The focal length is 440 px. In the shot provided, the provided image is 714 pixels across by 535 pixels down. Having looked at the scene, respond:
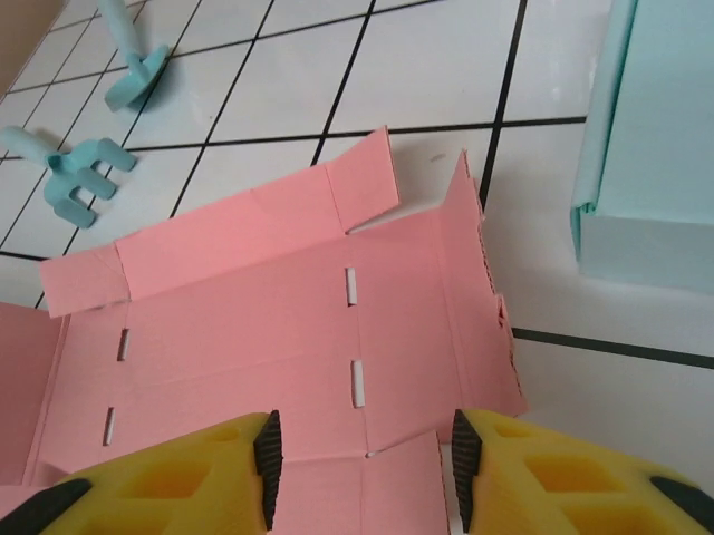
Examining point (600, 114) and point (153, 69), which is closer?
point (600, 114)

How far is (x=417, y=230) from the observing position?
20.4cm

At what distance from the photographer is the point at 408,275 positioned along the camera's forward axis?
19.6cm

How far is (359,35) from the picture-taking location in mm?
284

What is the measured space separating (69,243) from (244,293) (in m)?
0.19

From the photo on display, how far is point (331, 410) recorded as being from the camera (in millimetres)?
185

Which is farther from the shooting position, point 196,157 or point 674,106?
point 196,157

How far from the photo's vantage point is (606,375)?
14.8 centimetres

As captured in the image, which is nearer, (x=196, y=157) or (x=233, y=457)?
(x=233, y=457)

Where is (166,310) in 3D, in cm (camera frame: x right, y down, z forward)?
(-10.9, 2.2, 25.3)

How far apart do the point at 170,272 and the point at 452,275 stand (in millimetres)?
166

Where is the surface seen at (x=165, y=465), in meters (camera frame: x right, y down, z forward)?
(-0.031, 0.031, 0.071)

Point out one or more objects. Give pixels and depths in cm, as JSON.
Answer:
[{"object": "teal fork", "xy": [78, 172], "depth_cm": 34.6}, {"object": "pale blue box", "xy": [647, 146], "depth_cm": 13.1}]

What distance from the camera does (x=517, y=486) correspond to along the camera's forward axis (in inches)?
2.40

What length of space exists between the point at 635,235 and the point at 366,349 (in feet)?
0.35

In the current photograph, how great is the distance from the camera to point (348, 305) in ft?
0.67

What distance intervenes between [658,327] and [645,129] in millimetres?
65

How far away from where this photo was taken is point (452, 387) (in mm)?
168
